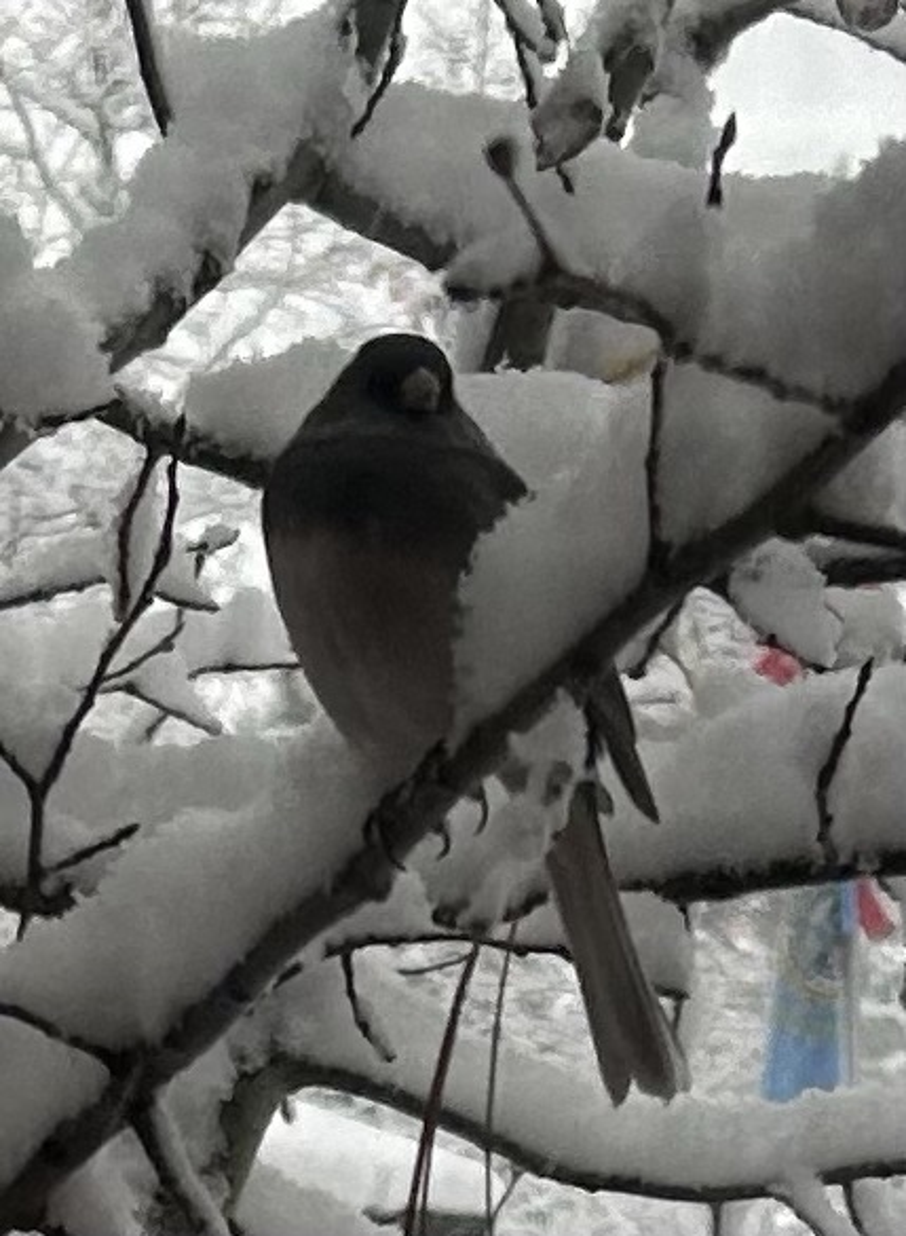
lens-to-bird at x=402, y=626 distance: 18.5 inches
the bird at x=402, y=626 physical width: 2.3 inches
the bird at x=402, y=626 longest dimension: 6.2 inches
the thin twig at x=98, y=679 distance from lens: 16.0 inches
est. length of the thin twig at x=98, y=679: 3.7 inches
est. distance the bird at x=402, y=626 to the thin twig at x=98, y=679: 3.2 inches
